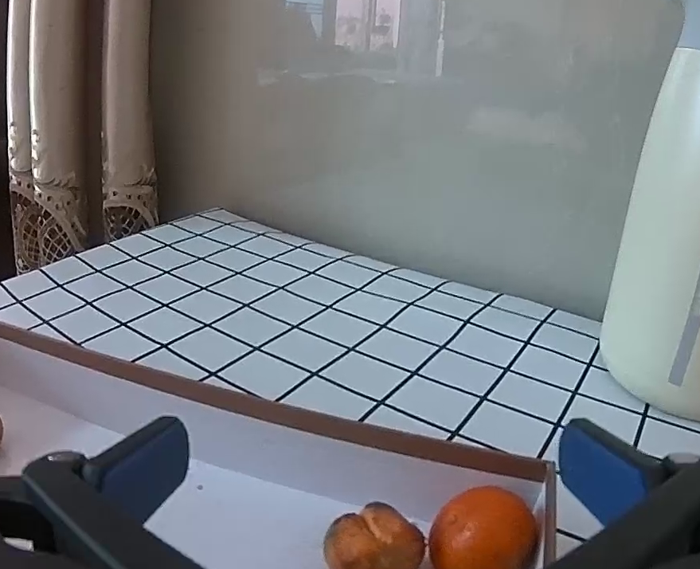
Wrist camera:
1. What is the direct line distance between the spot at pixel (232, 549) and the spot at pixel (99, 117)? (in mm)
548 mm.
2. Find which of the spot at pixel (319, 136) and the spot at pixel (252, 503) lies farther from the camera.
The spot at pixel (319, 136).
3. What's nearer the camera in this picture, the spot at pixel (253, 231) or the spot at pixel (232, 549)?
The spot at pixel (232, 549).
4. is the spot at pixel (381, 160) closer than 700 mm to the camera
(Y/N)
Y.
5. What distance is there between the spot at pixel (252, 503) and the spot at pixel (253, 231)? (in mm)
378 mm.
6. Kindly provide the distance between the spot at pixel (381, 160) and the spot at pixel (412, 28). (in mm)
125 mm.
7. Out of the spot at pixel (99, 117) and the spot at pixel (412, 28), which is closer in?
The spot at pixel (412, 28).
